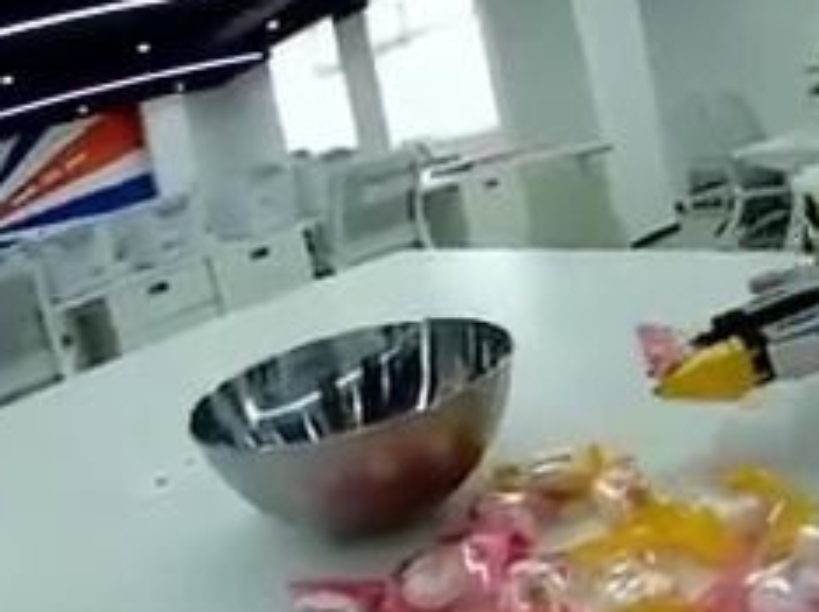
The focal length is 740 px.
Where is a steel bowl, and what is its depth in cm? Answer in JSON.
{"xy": [355, 452], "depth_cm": 35.5}
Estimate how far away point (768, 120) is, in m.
4.686
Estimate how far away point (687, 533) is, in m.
0.348
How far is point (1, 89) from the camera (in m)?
5.313
